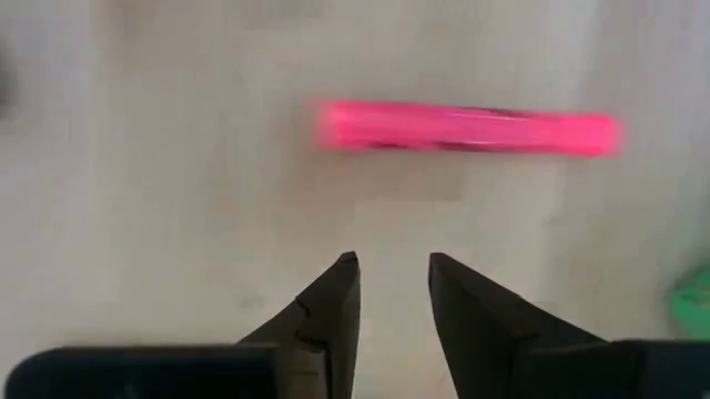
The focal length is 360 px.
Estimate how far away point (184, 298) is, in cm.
14.6
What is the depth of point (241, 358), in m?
0.035
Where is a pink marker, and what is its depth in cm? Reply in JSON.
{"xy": [466, 126], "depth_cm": 14.1}
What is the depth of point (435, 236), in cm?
15.4
